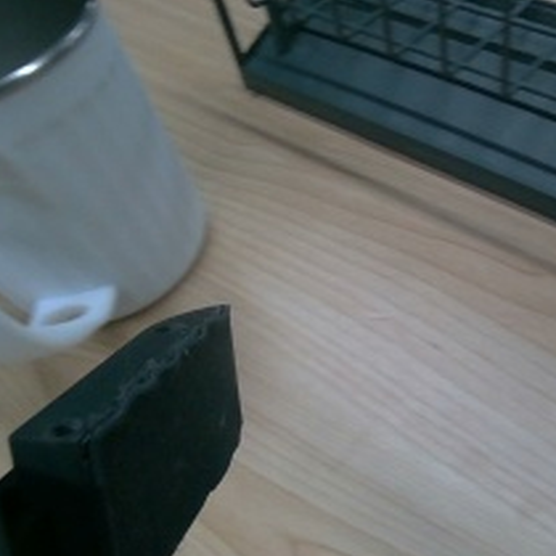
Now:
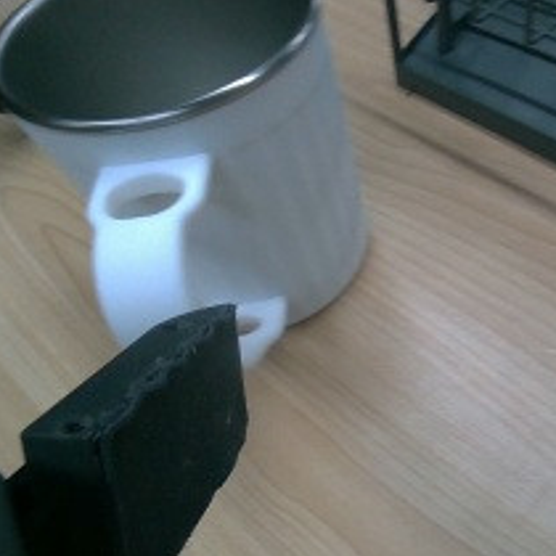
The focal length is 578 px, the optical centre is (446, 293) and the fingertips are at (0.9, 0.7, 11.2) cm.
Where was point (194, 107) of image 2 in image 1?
out of view
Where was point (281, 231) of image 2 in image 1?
[91, 221]
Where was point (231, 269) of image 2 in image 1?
[43, 259]
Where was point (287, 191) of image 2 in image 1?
[88, 183]
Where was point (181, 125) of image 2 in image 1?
out of view
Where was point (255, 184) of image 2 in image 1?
[48, 177]
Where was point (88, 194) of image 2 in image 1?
out of view
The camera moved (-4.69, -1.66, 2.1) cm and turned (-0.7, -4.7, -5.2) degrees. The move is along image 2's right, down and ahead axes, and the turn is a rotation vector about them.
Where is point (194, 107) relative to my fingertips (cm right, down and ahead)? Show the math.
In image 1: out of view, so can't triangulate
Depth ≈ 12.9 cm
Right of the camera = (x − centre x) × depth ÷ focal length = (194 − 446) × 12.9 ÷ 578 = -5.6 cm
Down from the camera = (y − centre y) × depth ÷ focal length = (107 − 293) × 12.9 ÷ 578 = -4.2 cm
Offset = (right, down, depth) − fingertips = (-5.6, -4.2, 12.9) − (0.9, 0.7, 11.2) = (-6.5, -4.9, 1.7) cm
If I closed now, would that point be between the fingertips? no
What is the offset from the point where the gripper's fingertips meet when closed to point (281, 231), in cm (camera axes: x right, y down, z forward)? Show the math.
In image 1: (91, 221)
Lens distortion: small
Corrected for the turn = (91, 221) rotated by (0.7, 4.7, 5.2) degrees = (160, 189)
Parallax in x = 160 − 281 = -121 px
Pixels from centre = 160 − 446 = -286 px
Depth = (focal length × move right − pixels from centre × move ahead) ÷ parallax = (578 × (-4.69) − (-286) × 2.1) ÷ (-121) = (-2710.82 − (-600.6)) ÷ (-121) = -2110.22 ÷ (-121) = 17.4 cm
Right of the camera = (x − centre x) × depth ÷ focal length = (281 − 446) × 17.4 ÷ 578 = -5.0 cm
Down from the camera = (y − centre y) × depth ÷ focal length = (231 − 293) × 17.4 ÷ 578 = -1.9 cm
Offset = (right, down, depth) − fingertips = (-5.0, -1.9, 17.4) − (0.9, 0.7, 11.2) = (-5.9, -2.6, 6.2) cm
If I closed now, would that point be between the fingertips? no
